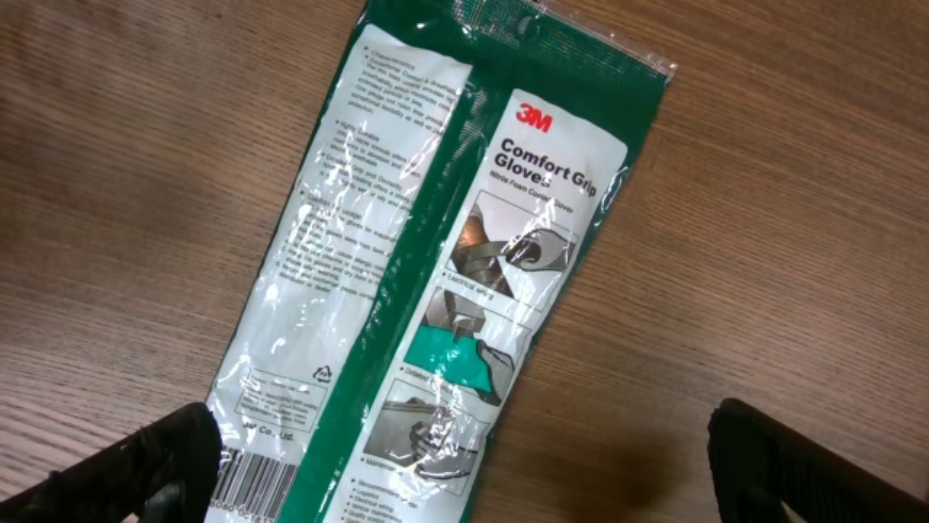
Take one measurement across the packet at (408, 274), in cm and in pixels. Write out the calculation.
Physical span ≈ 12.7 cm
Edge pixels: (280, 219), (540, 331)
Span in pixels = sqrt((540 - 280)^2 + (331 - 219)^2) = 283 px
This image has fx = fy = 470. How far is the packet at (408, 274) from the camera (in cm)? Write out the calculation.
Distance = focal length * physical span / span in pixels = 470 * 12.7 / 283 = 21.1 cm
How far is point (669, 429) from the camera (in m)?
0.24
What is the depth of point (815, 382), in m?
0.25
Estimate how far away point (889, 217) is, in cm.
24.4
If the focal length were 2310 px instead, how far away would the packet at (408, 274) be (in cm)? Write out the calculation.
Distance = focal length * physical span / span in pixels = 2310 * 12.7 / 283 = 103.7 cm
